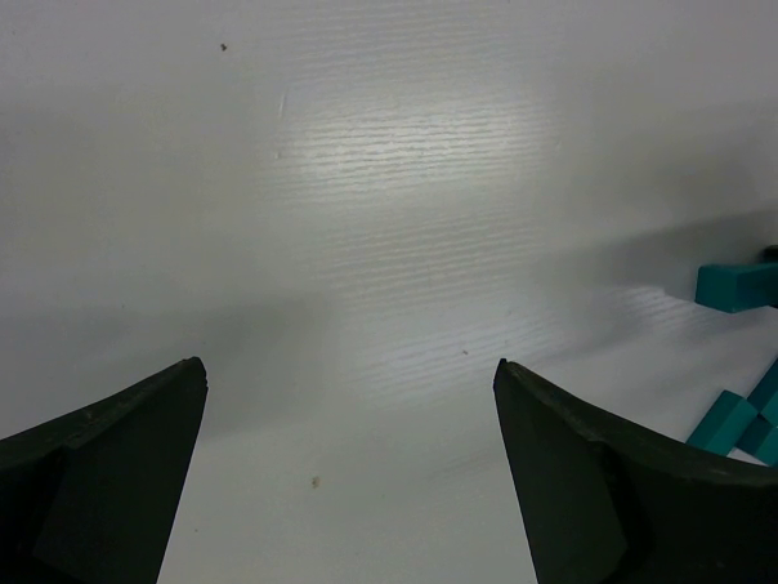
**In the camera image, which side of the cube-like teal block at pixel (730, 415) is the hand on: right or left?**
left

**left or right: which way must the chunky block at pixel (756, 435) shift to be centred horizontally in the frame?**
left

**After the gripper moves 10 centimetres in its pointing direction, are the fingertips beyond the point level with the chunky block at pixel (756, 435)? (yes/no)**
yes

